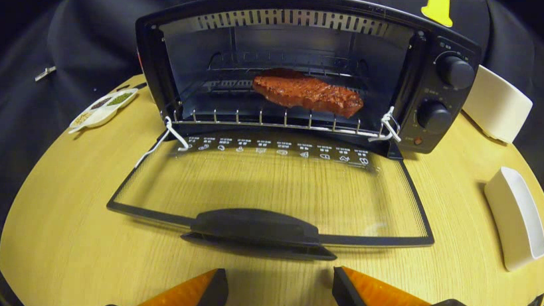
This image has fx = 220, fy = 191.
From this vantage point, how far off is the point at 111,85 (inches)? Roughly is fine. Roughly 25 in from the viewpoint.
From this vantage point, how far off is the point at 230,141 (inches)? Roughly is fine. Roughly 10 in from the viewpoint.
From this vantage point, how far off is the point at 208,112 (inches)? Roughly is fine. Roughly 10 in from the viewpoint.
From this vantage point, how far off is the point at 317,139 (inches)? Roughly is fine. Roughly 10 in from the viewpoint.
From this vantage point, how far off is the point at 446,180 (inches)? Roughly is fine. Roughly 8 in from the viewpoint.
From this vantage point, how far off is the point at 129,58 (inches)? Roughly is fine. Roughly 23 in from the viewpoint.
